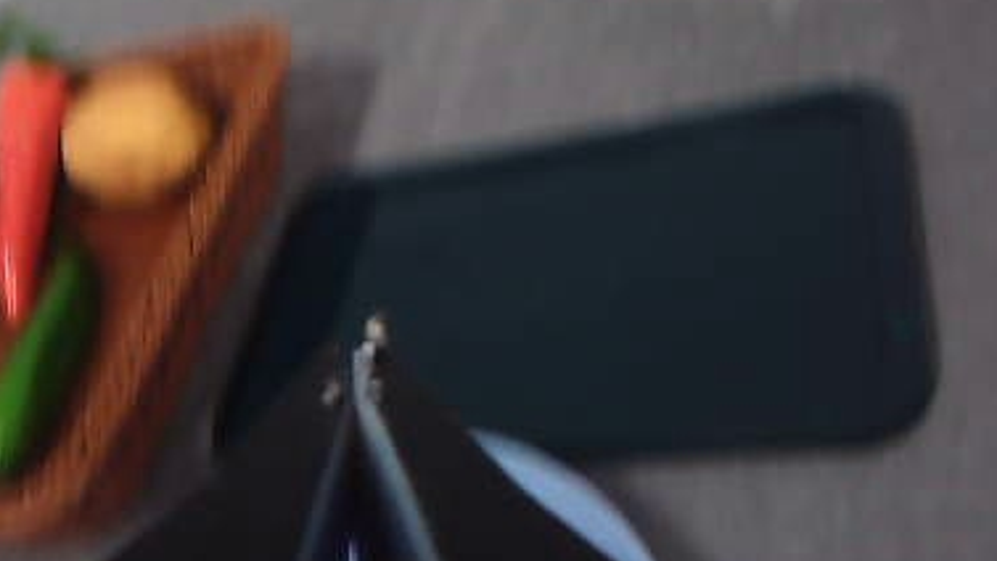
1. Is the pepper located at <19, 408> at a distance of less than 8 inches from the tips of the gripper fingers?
No
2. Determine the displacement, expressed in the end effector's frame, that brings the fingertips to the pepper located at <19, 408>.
Left 5.5 inches, then down 8.4 inches, then forward 12.4 inches
